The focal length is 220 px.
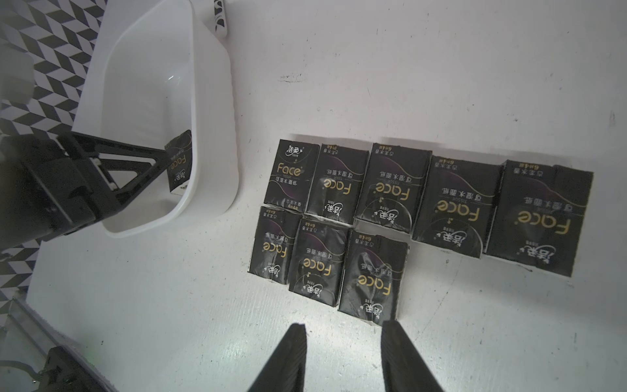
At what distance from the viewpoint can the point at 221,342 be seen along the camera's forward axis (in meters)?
0.24

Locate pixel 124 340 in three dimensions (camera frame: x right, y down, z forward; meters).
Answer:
(-0.270, 0.175, 0.296)

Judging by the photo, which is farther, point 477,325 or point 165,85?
point 165,85

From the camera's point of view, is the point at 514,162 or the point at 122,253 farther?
the point at 122,253

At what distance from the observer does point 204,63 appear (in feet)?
0.74

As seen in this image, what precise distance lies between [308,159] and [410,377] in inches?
6.47

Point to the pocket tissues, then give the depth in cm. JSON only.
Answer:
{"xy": [389, 189], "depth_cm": 16.8}

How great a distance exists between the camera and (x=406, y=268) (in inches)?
7.03

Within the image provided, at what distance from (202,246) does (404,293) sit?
22.7 cm

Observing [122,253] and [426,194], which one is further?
[122,253]

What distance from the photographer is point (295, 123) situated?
0.23 metres

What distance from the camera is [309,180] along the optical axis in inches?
7.70

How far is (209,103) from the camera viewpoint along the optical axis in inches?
8.79

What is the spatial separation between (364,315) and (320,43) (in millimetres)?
248

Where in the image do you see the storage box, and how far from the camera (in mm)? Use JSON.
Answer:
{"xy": [213, 102], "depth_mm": 230}

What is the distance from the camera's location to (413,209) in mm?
160

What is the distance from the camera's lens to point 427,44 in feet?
0.63

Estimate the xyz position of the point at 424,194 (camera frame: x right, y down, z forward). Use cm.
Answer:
(7.3, -0.5, 16.0)

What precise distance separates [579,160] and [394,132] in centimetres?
12.2
